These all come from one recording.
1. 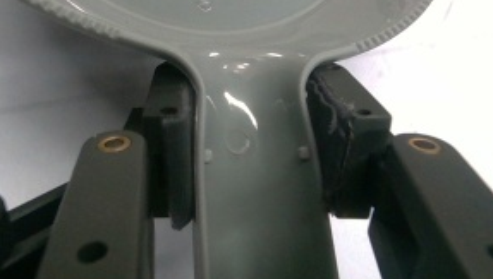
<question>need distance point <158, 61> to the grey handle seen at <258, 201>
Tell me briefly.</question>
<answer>Straight line: 7.7 centimeters.</answer>
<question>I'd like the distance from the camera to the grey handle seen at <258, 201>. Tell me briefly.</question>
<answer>9.0 centimeters.</answer>
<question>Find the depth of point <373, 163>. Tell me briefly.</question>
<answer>It's about 8.7 centimeters away.</answer>
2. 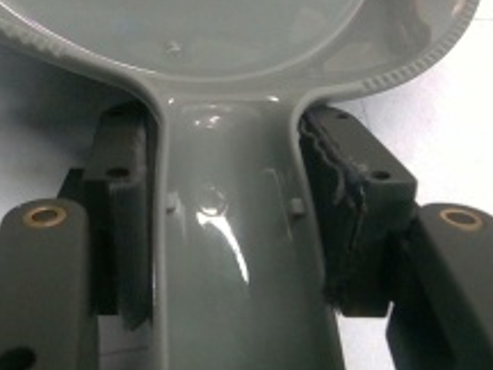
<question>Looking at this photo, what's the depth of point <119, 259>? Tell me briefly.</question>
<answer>Point <119, 259> sits about 7.8 centimeters away.</answer>
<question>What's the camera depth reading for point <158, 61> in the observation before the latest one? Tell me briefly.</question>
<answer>14.0 centimeters or so.</answer>
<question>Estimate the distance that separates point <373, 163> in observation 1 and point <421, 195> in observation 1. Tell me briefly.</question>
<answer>approx 1.9 centimeters</answer>
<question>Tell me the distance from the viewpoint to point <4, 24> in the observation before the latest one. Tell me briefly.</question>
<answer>That's 12.4 centimeters.</answer>
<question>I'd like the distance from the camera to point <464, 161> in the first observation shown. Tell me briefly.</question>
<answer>Maybe 7.8 centimeters.</answer>
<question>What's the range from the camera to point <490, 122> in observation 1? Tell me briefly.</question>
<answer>About 19.3 centimeters from the camera.</answer>
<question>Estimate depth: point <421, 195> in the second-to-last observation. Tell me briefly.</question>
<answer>Approximately 6.8 centimeters.</answer>
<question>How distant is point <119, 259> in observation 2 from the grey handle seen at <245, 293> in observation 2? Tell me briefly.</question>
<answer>My estimate is 2.2 centimeters.</answer>
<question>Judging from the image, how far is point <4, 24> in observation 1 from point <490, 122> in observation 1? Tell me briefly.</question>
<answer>~22.0 centimeters</answer>
